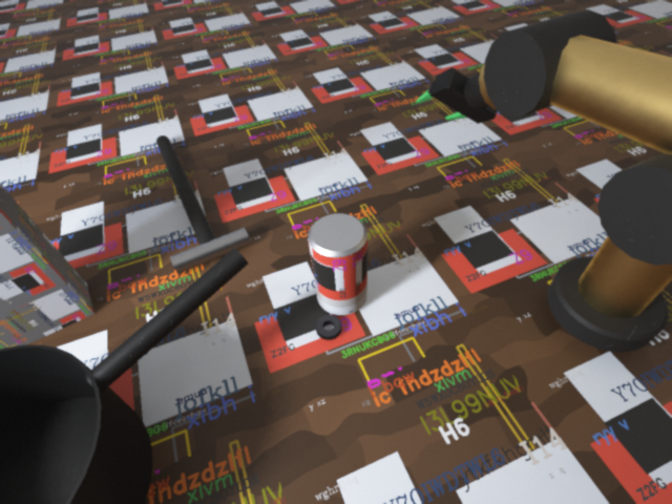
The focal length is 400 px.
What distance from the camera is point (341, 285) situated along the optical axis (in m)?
0.462

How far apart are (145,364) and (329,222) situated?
0.280 meters

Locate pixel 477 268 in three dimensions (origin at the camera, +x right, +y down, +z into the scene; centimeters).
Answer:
(19.4, 2.2, 55.4)

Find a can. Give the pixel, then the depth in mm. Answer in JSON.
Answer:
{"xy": [339, 263], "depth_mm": 433}

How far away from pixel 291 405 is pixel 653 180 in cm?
40.2

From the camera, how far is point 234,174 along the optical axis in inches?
28.38

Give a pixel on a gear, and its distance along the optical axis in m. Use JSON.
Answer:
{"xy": [332, 332], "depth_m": 0.489}

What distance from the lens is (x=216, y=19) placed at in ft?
4.069

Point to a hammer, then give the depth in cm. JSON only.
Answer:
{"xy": [196, 218], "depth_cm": 61.2}

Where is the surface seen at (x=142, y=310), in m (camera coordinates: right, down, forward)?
(-0.258, 0.078, 0.537)

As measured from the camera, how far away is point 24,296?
0.468m

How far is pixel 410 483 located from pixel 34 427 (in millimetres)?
403

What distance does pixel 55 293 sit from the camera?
1.596ft

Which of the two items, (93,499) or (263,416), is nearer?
(93,499)

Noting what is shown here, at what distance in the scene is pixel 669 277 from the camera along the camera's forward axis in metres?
0.399

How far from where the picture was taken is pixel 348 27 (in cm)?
114.0

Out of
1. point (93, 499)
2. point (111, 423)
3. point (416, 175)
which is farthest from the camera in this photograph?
point (416, 175)

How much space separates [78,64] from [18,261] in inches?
34.71

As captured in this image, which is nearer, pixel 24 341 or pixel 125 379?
pixel 125 379

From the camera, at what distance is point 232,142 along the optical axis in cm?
79.0
